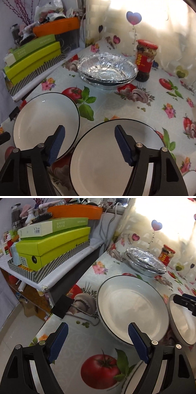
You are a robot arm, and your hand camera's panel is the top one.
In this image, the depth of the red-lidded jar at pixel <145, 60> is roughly 23.4 cm.
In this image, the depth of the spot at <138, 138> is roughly 16.0 cm.
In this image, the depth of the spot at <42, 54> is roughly 31.2 cm.
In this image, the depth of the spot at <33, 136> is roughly 17.0 cm.
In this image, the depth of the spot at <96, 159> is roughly 14.7 cm.
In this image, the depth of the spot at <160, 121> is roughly 19.4 cm.
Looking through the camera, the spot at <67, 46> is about 46.2 cm away.
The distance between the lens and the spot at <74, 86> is 27.7 cm.
